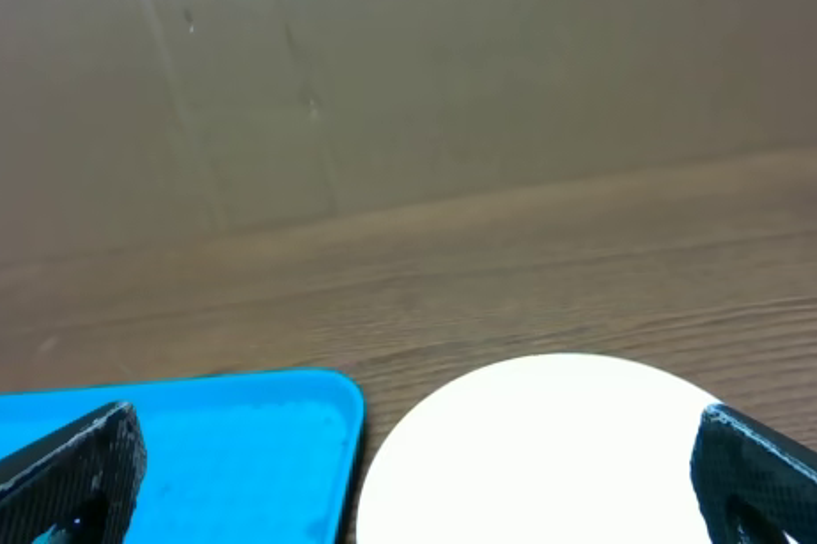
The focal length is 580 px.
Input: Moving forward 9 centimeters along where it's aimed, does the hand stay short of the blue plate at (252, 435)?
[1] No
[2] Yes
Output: 2
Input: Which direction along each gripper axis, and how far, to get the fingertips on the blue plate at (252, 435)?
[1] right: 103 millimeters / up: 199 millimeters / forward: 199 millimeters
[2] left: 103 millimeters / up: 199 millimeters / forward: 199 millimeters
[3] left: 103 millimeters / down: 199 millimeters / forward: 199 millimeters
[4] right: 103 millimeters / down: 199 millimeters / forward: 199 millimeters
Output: 3
